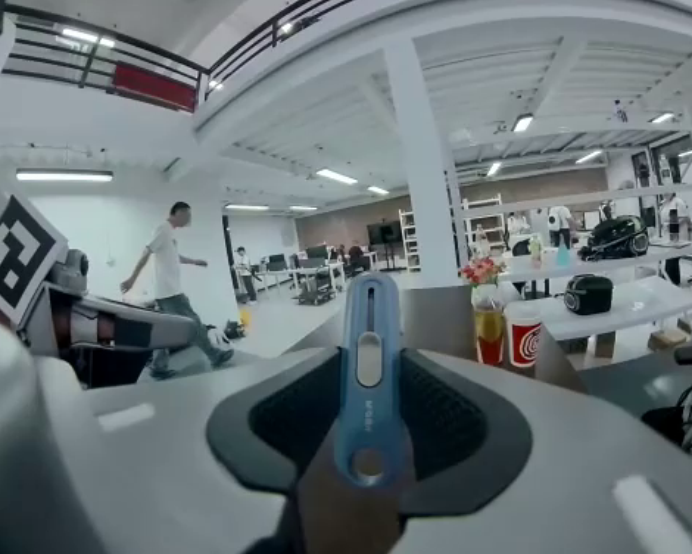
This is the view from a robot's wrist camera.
Operator: Can you estimate how far the utility knife at pixel (x=365, y=361) is from the spot at (x=411, y=134)?
Robot: approx. 4.3ft
Operator: Figure out whether the utility knife at pixel (x=365, y=361) or the spot at (x=180, y=186) is nearer the camera.
Robot: the utility knife at pixel (x=365, y=361)
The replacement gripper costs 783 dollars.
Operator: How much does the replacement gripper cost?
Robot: 783 dollars
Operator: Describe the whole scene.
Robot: A gripper with dark jaws holds a blue tool above a pale surface in a large white room. A person in a light shirt walks past on the left, while a red and white cup and some flowers stand on the right. Desks, shelves and other people are in the background under ceiling lights.
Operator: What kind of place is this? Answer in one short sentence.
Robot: It is a large, bright indoor workspace with white walls, desks and shelves.
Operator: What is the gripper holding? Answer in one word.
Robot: Knife
